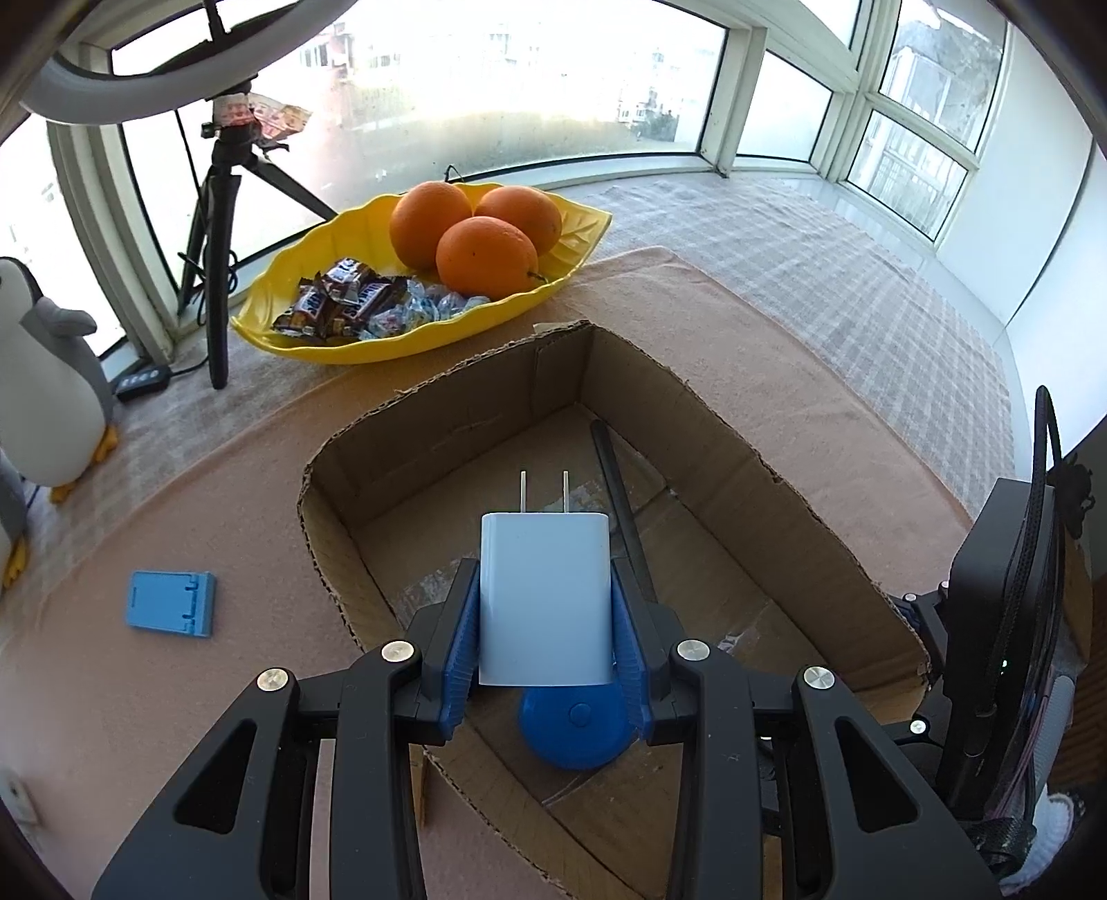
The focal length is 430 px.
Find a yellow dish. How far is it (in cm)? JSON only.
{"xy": [359, 232], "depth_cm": 31.1}
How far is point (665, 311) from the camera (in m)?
0.325
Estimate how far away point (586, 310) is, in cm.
31.4
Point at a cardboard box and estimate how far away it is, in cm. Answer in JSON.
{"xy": [759, 579], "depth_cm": 19.8}
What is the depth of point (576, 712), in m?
0.149
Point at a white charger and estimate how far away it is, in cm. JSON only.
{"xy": [544, 563], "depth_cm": 10.7}
